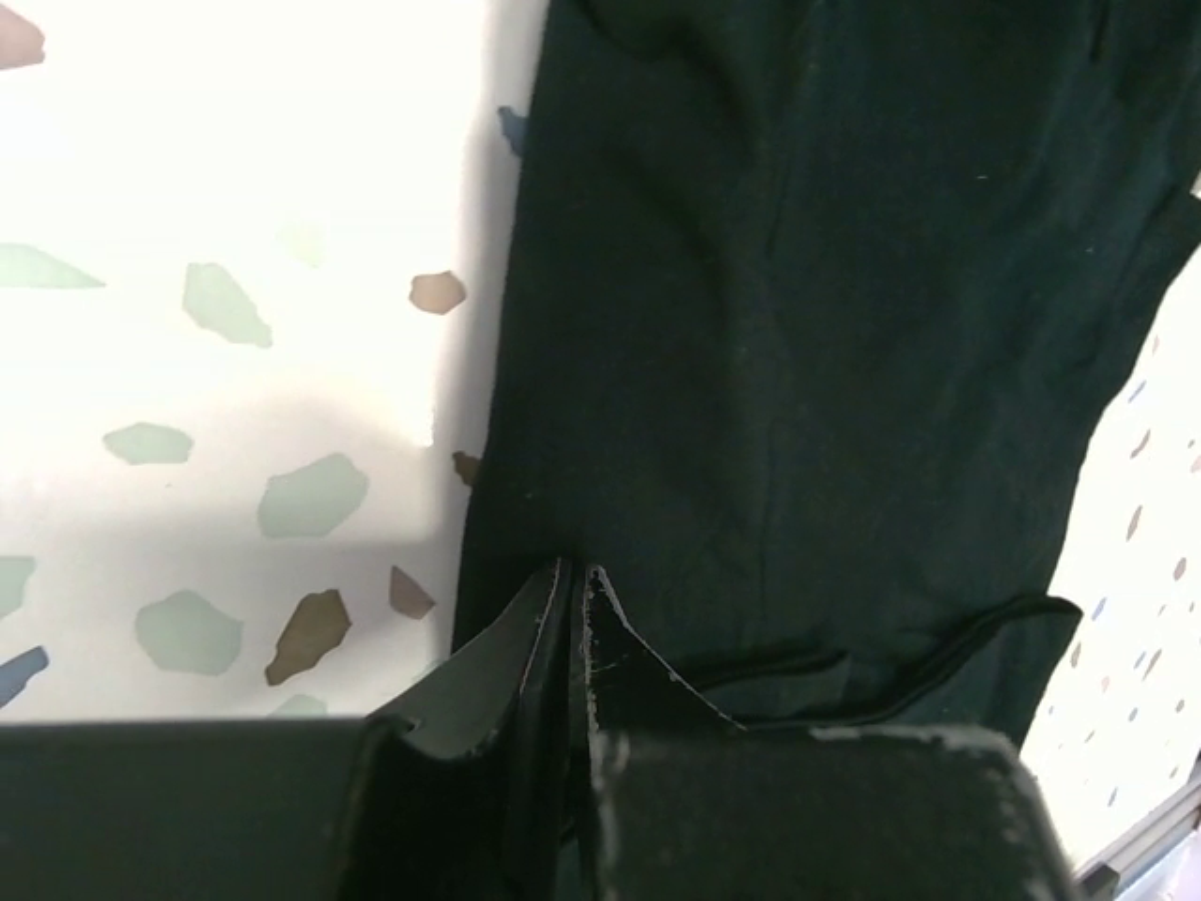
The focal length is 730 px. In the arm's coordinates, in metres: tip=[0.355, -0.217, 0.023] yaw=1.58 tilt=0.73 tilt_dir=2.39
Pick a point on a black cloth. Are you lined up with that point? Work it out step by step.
Black cloth: at (849, 254)
Spot straight below the gripper: (549, 558)
Offset right in the picture ~ 0.087 m
Offset up in the picture ~ 0.060 m
Picture right, in the arm's axes = (cos(yaw), sin(yaw)) = (cos(1.58), sin(1.58)) = (-0.009, 1.000)
Picture up, in the arm's axes = (-sin(yaw), cos(yaw)) = (-1.000, -0.009)
Move = offset right * picture right + offset up * picture up = 0.087 * (-0.009, 1.000) + 0.060 * (-1.000, -0.009) = (-0.061, 0.086) m
Goal = tip + move = (0.355, -0.217) + (-0.061, 0.086) = (0.294, -0.131) m
Length of the move = sqrt((-0.061)**2 + 0.086**2) = 0.105 m
Lined up (within 0.02 m)? 0.105 >= 0.02, so no
